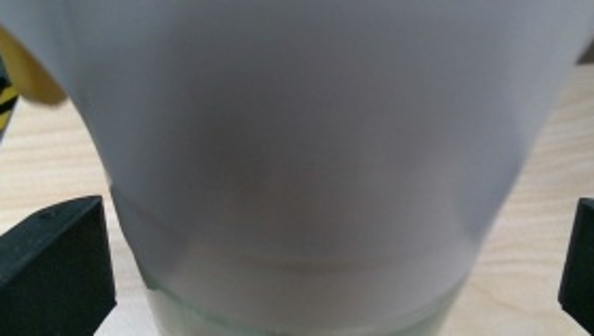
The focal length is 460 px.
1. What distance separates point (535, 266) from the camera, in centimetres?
about 22.1 cm
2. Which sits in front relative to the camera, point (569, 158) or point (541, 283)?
point (541, 283)
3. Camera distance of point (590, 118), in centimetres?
about 30.9 cm
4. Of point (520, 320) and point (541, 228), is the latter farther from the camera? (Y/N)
Y
